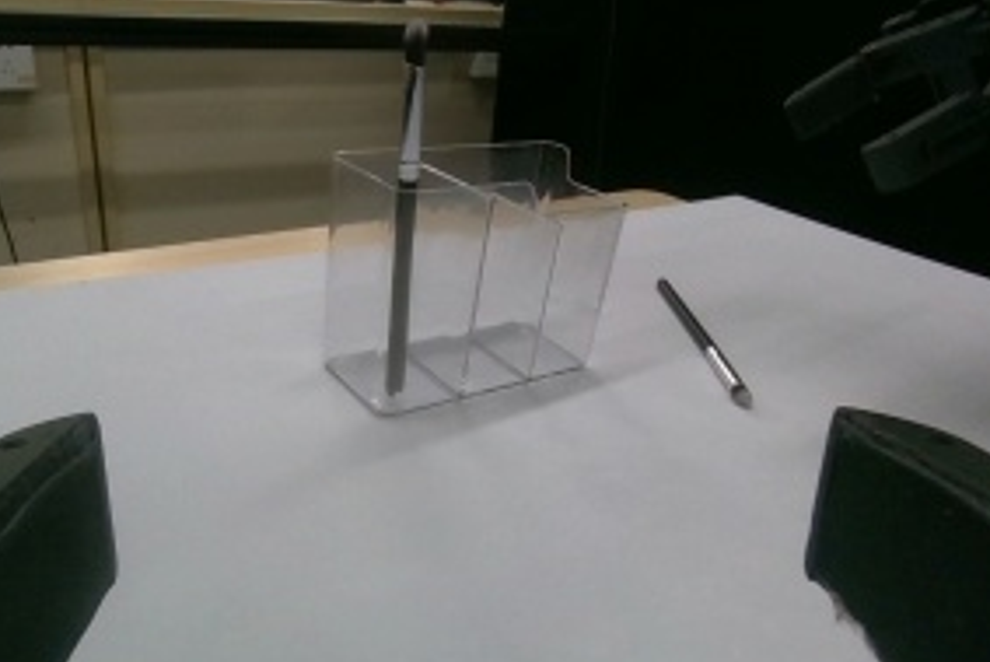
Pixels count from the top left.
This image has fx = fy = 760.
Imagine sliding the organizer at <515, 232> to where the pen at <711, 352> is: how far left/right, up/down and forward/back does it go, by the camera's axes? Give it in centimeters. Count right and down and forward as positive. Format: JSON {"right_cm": 12.2, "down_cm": 4.5, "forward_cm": 9.3}
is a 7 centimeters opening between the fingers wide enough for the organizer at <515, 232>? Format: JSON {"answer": false}
